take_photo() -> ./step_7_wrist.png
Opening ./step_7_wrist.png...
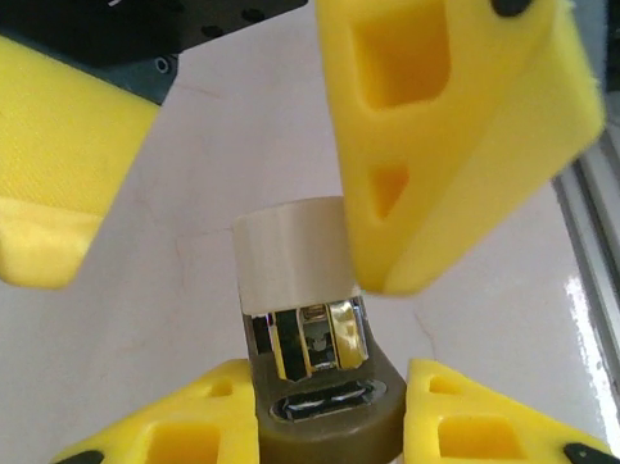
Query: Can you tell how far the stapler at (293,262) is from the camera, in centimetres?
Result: Roughly 7.4 cm
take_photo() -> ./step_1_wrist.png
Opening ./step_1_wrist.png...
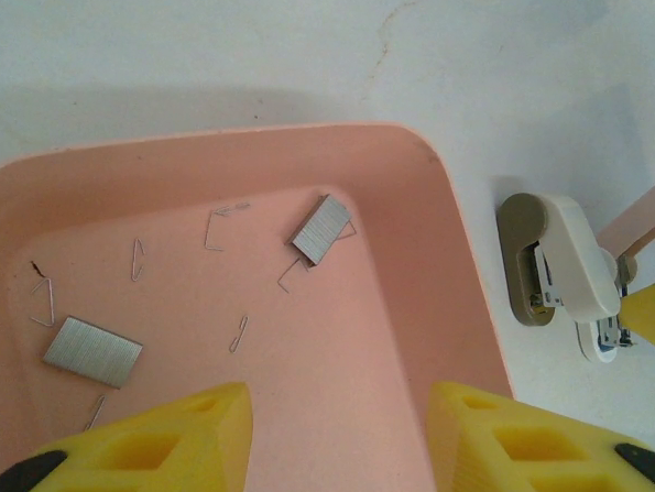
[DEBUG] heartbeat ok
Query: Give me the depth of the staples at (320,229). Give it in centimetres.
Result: Roughly 15.6 cm
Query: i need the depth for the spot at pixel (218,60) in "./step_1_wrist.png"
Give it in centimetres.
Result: Roughly 15.2 cm
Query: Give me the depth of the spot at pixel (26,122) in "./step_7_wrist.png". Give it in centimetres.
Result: Roughly 12.0 cm
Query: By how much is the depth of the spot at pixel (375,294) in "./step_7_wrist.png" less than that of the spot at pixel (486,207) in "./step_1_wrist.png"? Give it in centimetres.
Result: 15.5 cm
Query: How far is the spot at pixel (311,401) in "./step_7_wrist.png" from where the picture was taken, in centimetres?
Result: Roughly 7.8 cm
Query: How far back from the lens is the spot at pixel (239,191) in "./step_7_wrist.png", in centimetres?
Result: Roughly 32.9 cm
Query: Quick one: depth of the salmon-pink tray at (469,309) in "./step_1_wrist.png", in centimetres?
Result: Roughly 14.5 cm
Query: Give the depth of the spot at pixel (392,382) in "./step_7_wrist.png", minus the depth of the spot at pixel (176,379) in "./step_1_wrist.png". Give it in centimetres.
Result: -4.2 cm
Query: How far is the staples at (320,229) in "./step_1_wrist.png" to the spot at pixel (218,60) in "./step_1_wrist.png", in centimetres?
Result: Roughly 7.0 cm
